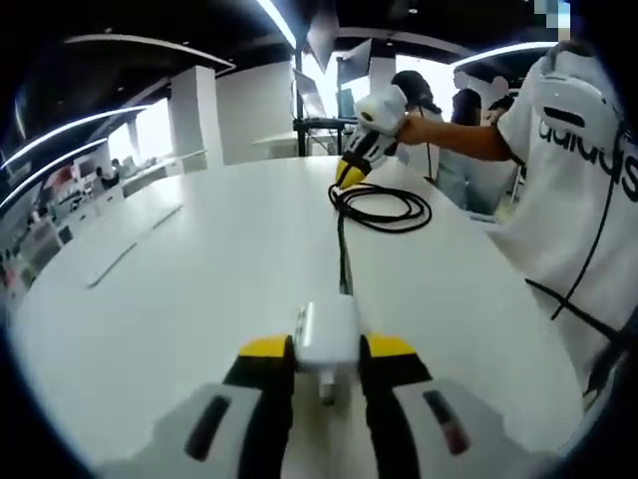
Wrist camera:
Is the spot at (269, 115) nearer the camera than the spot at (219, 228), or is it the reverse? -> the spot at (219, 228)
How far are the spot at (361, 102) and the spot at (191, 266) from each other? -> 345 millimetres
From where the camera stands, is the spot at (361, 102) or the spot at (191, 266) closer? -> the spot at (191, 266)
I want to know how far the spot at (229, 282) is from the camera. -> 193 millimetres
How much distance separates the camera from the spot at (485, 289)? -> 157 millimetres
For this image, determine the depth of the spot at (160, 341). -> 125 millimetres
